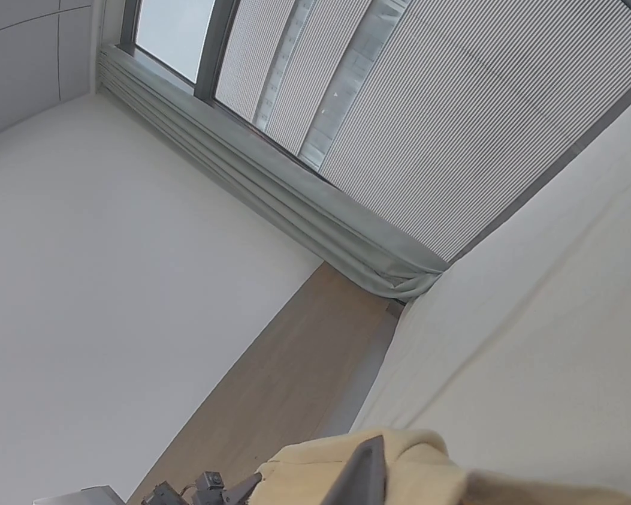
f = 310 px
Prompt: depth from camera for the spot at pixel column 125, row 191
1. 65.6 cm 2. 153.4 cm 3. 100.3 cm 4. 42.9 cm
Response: 2

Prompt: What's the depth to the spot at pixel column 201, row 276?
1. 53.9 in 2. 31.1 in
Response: 1

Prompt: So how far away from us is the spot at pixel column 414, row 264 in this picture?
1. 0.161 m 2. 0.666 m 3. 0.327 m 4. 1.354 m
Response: 4

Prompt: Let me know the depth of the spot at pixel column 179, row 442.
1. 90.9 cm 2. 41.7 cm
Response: 1

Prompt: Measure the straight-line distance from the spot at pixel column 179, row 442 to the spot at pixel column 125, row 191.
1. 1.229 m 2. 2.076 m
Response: 1

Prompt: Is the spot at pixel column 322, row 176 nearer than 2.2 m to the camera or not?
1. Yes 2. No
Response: 1

